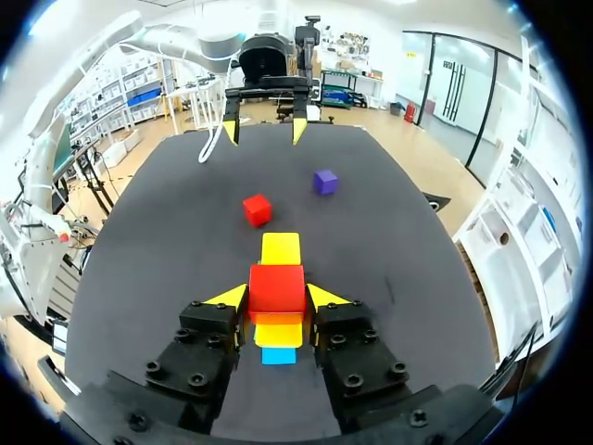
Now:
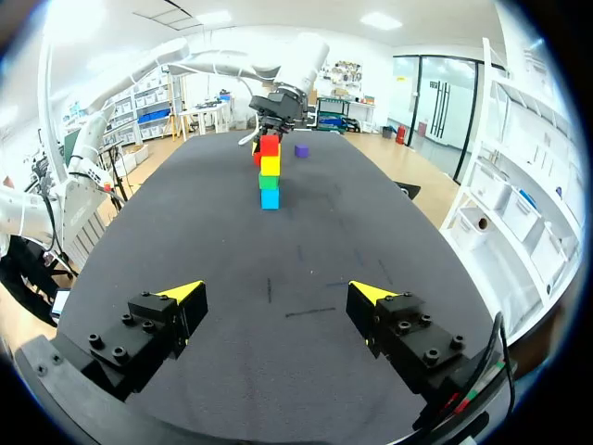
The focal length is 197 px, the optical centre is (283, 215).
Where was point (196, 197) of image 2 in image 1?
[154, 315]
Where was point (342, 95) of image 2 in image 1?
[348, 69]
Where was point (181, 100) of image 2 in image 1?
[172, 78]
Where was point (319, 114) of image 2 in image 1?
[323, 88]
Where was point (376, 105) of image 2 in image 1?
[384, 80]
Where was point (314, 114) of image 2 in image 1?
[318, 88]
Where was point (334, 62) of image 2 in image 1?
[339, 34]
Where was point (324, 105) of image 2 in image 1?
[329, 78]
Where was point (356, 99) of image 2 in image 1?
[363, 73]
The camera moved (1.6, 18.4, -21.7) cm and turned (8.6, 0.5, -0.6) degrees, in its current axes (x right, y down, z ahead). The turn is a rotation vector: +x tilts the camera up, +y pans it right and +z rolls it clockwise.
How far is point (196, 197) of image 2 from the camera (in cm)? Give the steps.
Same point in image 1: (154, 315)
Lens distortion: too large to triangulate
Depth: about 37.6 cm
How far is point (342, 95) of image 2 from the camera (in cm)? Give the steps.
Same point in image 1: (348, 69)
Lens distortion: too large to triangulate
Depth: about 395.5 cm
